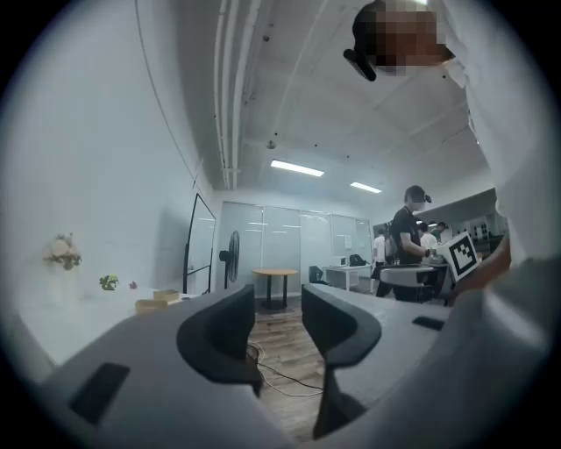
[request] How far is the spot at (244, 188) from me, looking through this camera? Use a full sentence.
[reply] Measured from the camera, the spot at (244, 188) is 3.55 m away.
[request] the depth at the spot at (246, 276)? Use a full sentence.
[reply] The camera sees the spot at (246, 276) at a depth of 3.05 m.
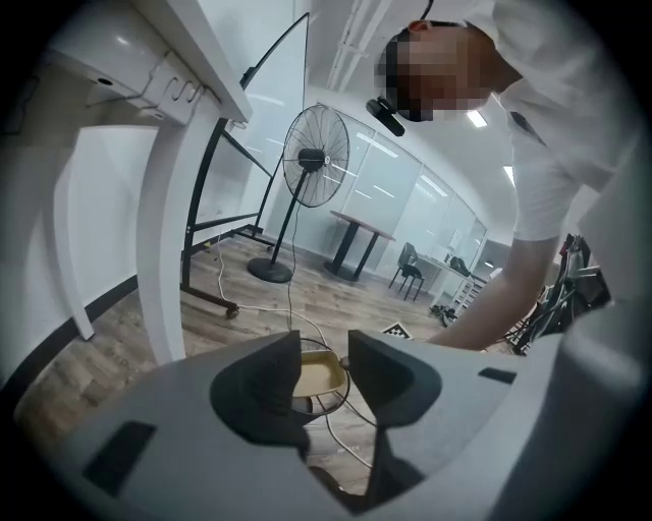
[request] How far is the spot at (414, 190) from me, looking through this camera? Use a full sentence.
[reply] Measured from the camera, the spot at (414, 190) is 2.55 m away.
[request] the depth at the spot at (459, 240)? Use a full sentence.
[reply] The camera sees the spot at (459, 240) at a depth of 3.09 m.
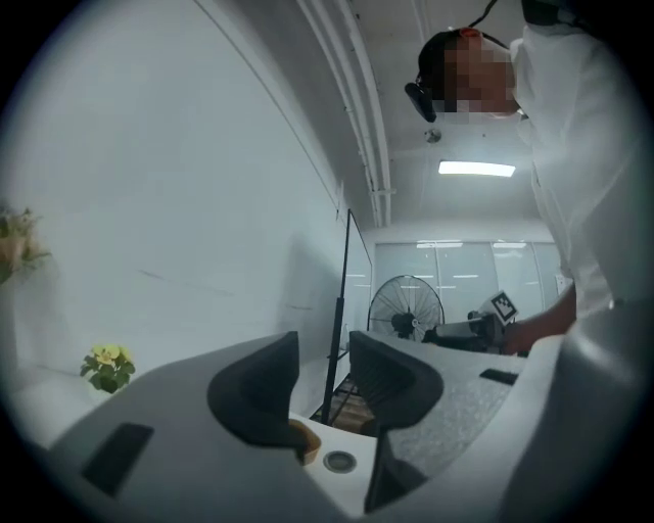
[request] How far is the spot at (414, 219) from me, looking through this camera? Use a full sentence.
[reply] Measured from the camera, the spot at (414, 219) is 2.65 m away.
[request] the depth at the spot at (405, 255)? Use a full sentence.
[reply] The camera sees the spot at (405, 255) at a depth of 2.54 m.
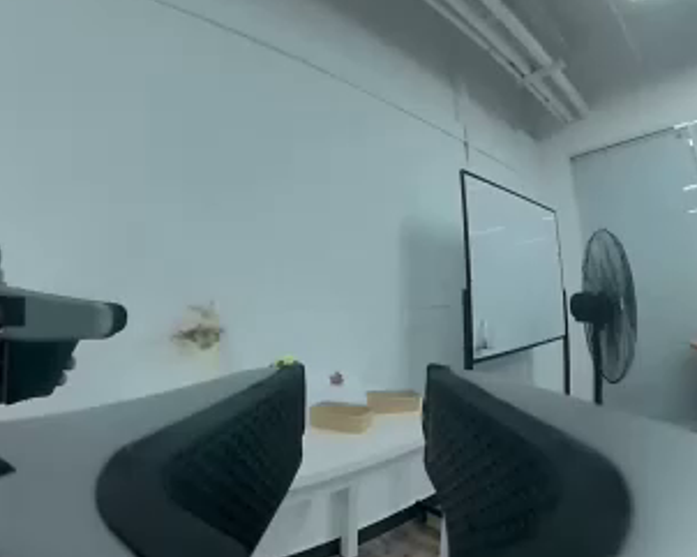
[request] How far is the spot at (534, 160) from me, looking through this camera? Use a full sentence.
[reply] Measured from the camera, the spot at (534, 160) is 2.90 m away.
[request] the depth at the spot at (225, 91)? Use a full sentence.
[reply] The camera sees the spot at (225, 91) at a depth of 1.17 m.
